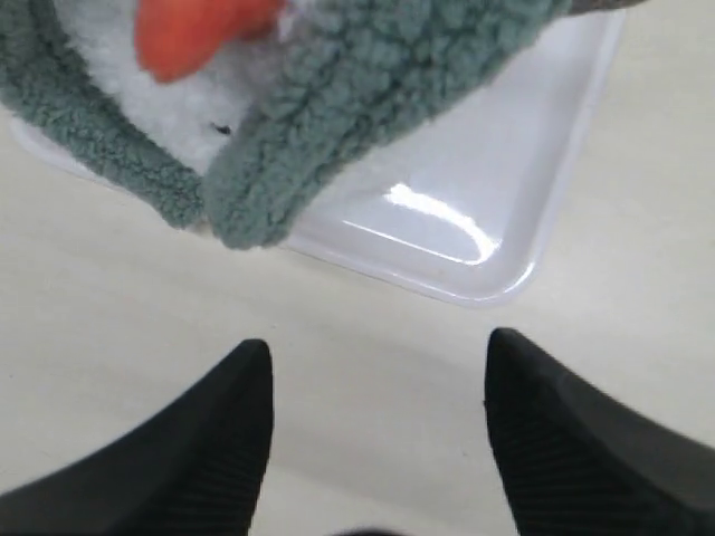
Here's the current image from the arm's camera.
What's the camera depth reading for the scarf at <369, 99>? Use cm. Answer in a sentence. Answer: It's roughly 11.1 centimeters from the lens.
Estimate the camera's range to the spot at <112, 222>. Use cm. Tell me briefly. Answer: Roughly 26.7 centimeters.
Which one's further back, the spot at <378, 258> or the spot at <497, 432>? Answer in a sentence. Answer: I think the spot at <378, 258>.
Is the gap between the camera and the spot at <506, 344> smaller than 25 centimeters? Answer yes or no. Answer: yes
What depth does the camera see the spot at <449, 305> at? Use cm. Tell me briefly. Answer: Looks like 26.9 centimeters.
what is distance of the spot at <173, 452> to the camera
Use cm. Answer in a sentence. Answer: The spot at <173, 452> sits about 7.3 centimeters away.
